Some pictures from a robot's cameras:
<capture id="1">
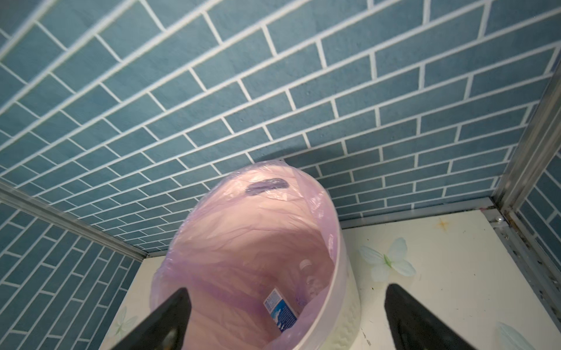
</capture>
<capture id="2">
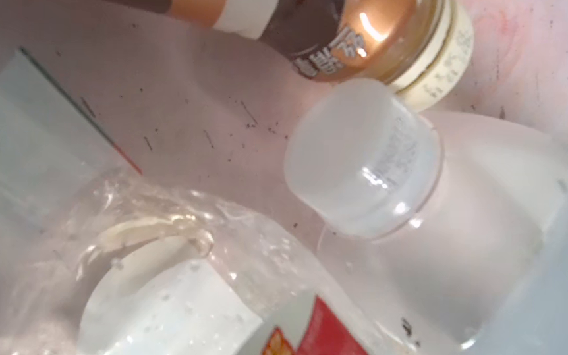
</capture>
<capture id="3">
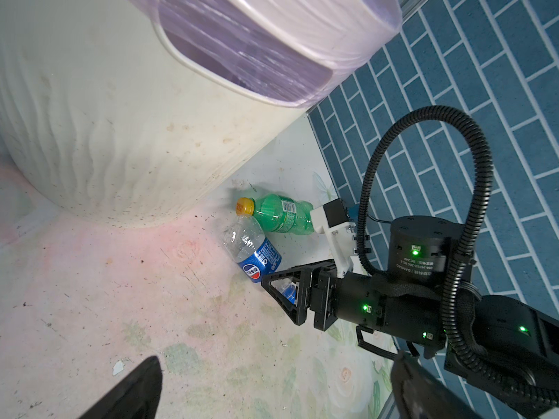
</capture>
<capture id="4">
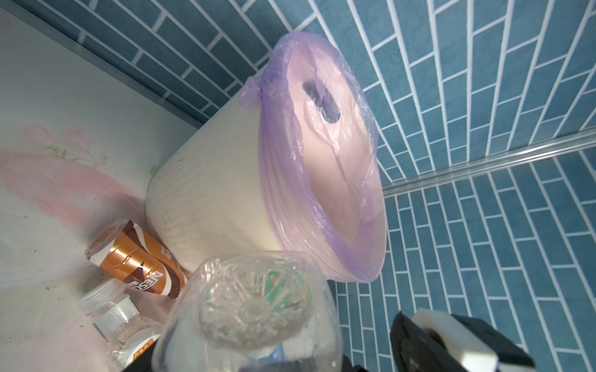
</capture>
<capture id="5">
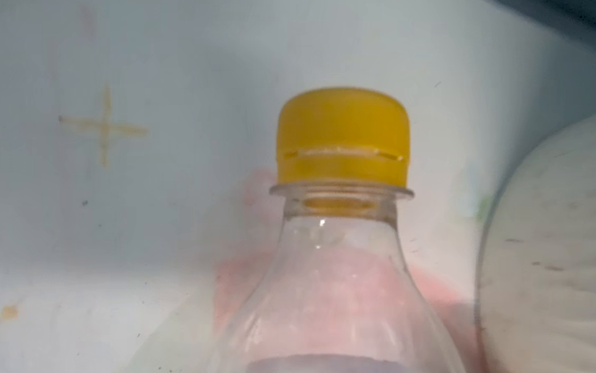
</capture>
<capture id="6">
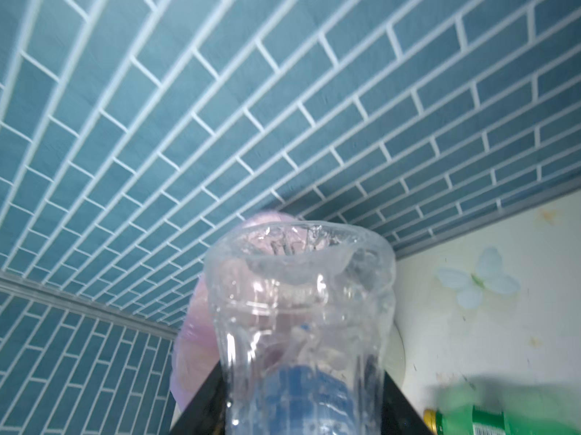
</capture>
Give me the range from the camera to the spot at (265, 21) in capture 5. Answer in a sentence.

The depth is 19.0 cm.

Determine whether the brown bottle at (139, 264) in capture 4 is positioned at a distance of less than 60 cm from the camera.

yes

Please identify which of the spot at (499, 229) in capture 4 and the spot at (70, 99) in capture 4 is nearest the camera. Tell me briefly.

The spot at (70, 99) in capture 4.

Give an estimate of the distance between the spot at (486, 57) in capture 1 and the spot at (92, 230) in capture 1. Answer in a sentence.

That's roughly 111.3 cm.

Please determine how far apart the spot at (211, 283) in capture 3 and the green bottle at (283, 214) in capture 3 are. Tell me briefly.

Around 15.0 cm.

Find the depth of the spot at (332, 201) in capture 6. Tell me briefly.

46.4 cm, roughly.

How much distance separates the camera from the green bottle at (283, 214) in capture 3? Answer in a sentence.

Its depth is about 38.9 cm.

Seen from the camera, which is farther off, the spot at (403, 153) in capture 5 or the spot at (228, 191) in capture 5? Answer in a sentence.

The spot at (228, 191) in capture 5 lies farther out.

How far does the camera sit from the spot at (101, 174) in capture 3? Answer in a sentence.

The depth is 17.8 cm.

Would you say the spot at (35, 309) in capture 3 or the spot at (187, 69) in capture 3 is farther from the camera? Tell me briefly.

the spot at (35, 309) in capture 3

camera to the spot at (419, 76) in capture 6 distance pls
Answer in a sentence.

Its depth is about 31.6 cm.

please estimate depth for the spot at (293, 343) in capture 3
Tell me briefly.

38.2 cm, roughly.

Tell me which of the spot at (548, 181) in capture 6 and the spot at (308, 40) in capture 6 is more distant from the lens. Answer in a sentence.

I think the spot at (548, 181) in capture 6.

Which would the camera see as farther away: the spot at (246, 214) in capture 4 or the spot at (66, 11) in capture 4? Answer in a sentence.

The spot at (66, 11) in capture 4 lies farther out.

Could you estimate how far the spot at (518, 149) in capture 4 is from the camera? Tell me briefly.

Maybe 58.7 cm.

